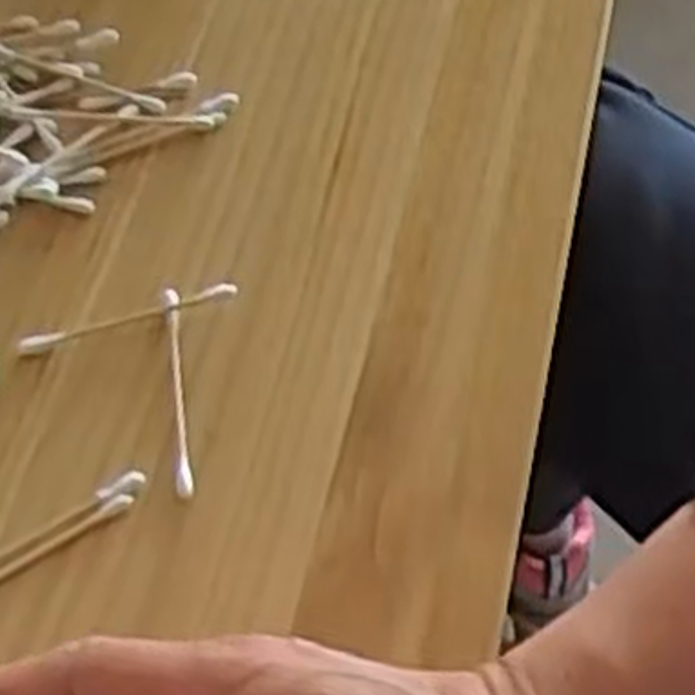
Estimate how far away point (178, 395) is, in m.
0.444
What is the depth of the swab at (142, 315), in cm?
45.8
